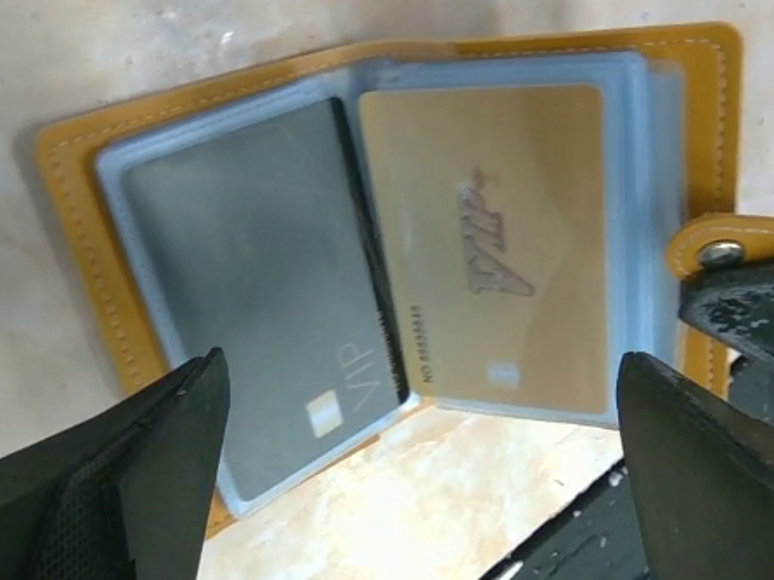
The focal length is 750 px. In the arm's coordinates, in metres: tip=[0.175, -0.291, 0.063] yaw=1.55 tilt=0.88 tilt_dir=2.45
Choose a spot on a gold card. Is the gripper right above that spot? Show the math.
Gold card: pixel (482, 153)
Spot straight below the gripper: (319, 326)
Gap right in the picture ~ 0.019 m
Gap up in the picture ~ 0.042 m
Picture right, in the arm's axes = (cos(yaw), sin(yaw)) = (cos(1.55), sin(1.55)) = (0.021, 1.000)
Picture up, in the arm's axes = (-sin(yaw), cos(yaw)) = (-1.000, 0.021)
Move = gap right * picture right + gap up * picture up = 0.019 * (0.021, 1.000) + 0.042 * (-1.000, 0.021) = (-0.042, 0.020) m
Goal = tip + move = (0.175, -0.291) + (-0.042, 0.020) = (0.133, -0.271) m
Length of the move = sqrt((-0.042)**2 + 0.020**2) = 0.047 m
Lined up (within 0.02 m)? 0.047 >= 0.02, so no
